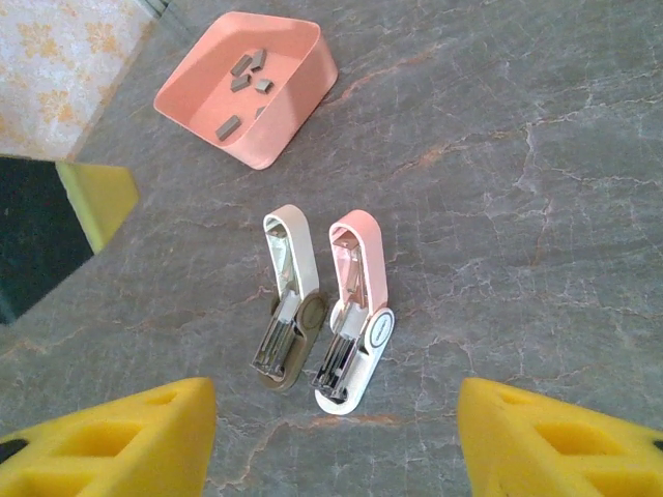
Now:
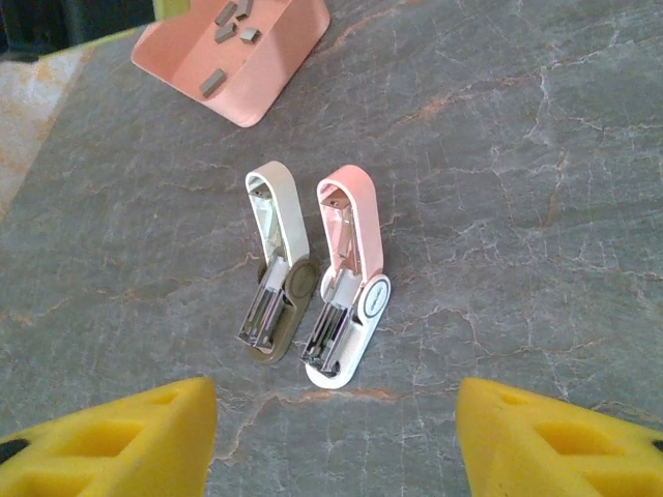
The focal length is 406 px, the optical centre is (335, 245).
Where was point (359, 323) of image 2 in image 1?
[366, 353]
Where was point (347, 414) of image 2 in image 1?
[354, 439]
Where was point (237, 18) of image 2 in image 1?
[252, 69]
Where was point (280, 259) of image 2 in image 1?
[292, 293]
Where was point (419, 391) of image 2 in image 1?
[421, 417]
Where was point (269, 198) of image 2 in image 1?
[284, 237]
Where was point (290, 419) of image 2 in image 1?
[300, 444]
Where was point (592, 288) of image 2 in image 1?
[575, 321]
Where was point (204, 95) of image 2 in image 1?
[220, 139]
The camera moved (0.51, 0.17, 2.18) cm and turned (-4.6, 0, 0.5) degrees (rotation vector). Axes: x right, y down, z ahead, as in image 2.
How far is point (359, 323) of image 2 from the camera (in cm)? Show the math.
Same point in image 1: (366, 353)
Lens distortion: small
With the camera's turn undone = (366, 353) rotated by (4.6, 0, -0.5) degrees = (366, 318)
Parallax in x = 366 − 359 = 7 px, too small to triangulate
Depth ≈ 20.8 cm
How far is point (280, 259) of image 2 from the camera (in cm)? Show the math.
Same point in image 1: (292, 293)
Lens distortion: small
With the camera's turn undone = (292, 293) rotated by (4.6, 0, -0.5) degrees = (293, 261)
Parallax in x = 293 − 280 = 13 px
Pixels from centre = 293 − 335 = -42 px
Depth = (focal length × move right − pixels from centre × move ahead) ÷ parallax = (406 × 0.51 − (-42) × 2.18) ÷ 13 = (207.06 − (-91.56)) ÷ 13 = 298.62 ÷ 13 = 23.0 cm
